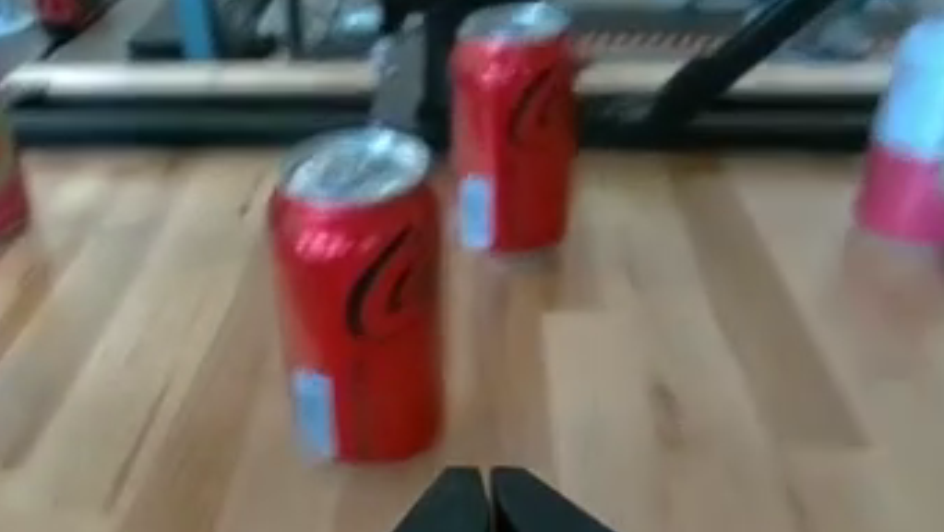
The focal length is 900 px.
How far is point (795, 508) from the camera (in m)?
0.347
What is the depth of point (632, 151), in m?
0.627
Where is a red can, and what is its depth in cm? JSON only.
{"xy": [355, 206], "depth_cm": 30.0}
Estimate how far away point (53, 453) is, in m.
0.384
